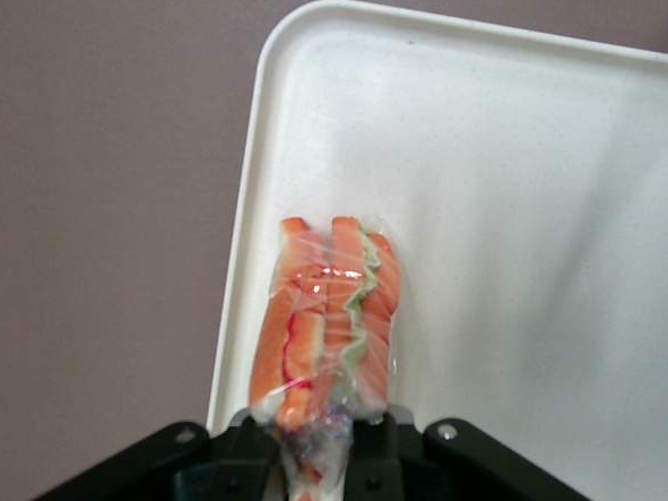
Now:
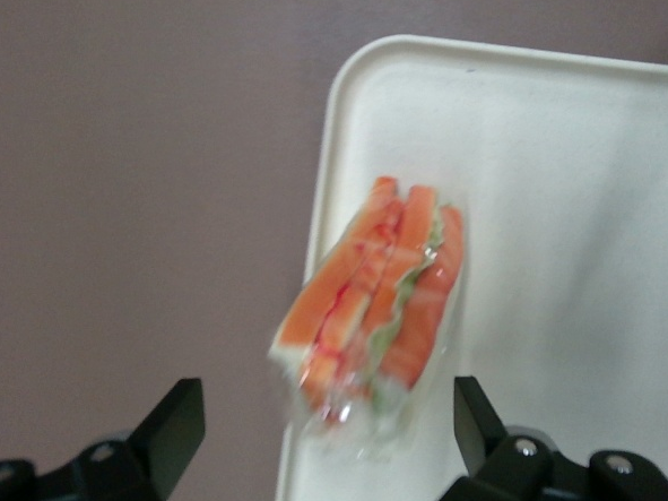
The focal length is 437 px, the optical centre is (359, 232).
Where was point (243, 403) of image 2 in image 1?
[163, 397]
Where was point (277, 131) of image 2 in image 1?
[202, 102]
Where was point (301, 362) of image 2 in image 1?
moved
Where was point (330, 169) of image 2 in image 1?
[258, 144]
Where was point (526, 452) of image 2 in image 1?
on the gripper
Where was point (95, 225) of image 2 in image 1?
[0, 199]
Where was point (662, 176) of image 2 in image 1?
[603, 163]
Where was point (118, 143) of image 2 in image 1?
[26, 108]
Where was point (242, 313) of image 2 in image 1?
[163, 300]
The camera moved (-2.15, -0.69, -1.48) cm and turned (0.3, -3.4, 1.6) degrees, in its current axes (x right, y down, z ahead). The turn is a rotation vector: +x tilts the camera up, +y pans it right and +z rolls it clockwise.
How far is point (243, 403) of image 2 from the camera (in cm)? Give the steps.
Same point in image 1: (163, 397)
Lens distortion: small
With the camera's turn undone = (163, 397) rotated by (-0.3, 3.4, -1.6) degrees = (198, 401)
Shift in x = 198 - 243 = -45 px
Pixels from centre = 198 - 359 = -161 px
Depth = (focal length · move right - pixels from centre · move ahead) / shift = (437 · (-2.15) - (-161) · (-1.48)) / (-45) = (-939.55 - 238.28) / (-45) = -1177.83 / (-45) = 26.2 cm
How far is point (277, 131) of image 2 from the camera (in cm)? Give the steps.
Same point in image 1: (202, 102)
Lens distortion: small
With the camera's turn undone = (202, 102) rotated by (-0.3, 3.4, -1.6) degrees = (227, 111)
Shift in x = 227 - 277 = -50 px
Pixels from centre = 227 - 359 = -132 px
Depth = (focal length · move right - pixels from centre · move ahead) / shift = (437 · (-2.15) - (-132) · (-1.48)) / (-50) = (-939.55 - 195.36) / (-50) = -1134.91 / (-50) = 22.7 cm
